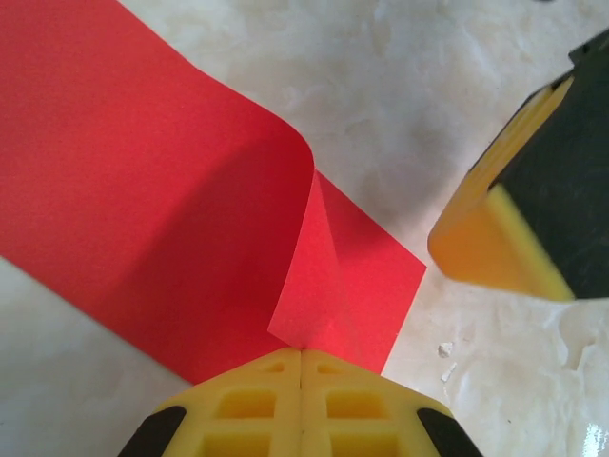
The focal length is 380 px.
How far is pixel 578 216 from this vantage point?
0.078 m

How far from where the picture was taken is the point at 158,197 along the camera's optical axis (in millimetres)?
130

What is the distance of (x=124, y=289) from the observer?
0.118 m

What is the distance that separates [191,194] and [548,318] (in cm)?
19.6

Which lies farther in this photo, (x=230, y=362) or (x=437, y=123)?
(x=437, y=123)

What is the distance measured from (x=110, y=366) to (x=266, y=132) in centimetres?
10.2

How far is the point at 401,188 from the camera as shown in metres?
0.179

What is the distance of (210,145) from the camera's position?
0.143 metres

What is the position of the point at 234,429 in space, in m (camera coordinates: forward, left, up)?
(0.058, 0.010, -0.031)

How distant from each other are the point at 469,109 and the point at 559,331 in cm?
13.4

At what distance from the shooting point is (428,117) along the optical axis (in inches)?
7.92

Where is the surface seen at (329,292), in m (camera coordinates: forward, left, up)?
(0.146, -0.012, -0.024)

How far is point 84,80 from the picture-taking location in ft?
0.423

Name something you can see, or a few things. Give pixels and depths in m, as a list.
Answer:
- sheet [144,171]: 0.130 m

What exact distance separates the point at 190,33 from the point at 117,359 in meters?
0.126

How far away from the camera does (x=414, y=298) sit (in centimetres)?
16.6

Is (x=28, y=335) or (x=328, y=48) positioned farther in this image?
(x=328, y=48)

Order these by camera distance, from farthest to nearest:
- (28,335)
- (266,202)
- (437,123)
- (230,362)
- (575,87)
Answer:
1. (437,123)
2. (266,202)
3. (230,362)
4. (28,335)
5. (575,87)
